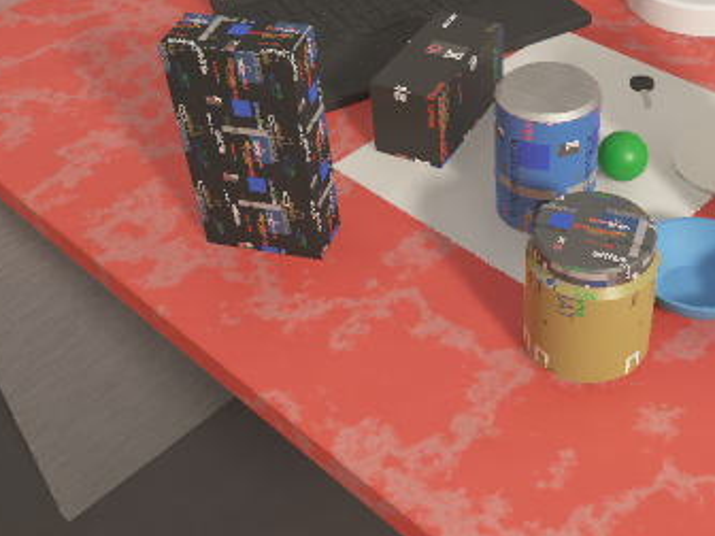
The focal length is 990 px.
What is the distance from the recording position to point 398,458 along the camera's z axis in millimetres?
597

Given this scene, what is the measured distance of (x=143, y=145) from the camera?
85.3 cm

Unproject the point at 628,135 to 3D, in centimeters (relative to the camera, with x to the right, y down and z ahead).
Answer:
(20.6, -10.1, 73.7)

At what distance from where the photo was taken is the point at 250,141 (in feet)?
2.194

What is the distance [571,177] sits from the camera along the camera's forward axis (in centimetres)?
68.0

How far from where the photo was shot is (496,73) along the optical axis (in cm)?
83.8

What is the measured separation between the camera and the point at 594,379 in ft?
2.004

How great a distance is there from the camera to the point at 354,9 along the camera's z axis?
97.2cm

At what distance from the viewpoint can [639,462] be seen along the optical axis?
57.7 centimetres

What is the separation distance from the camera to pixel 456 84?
2.516 ft
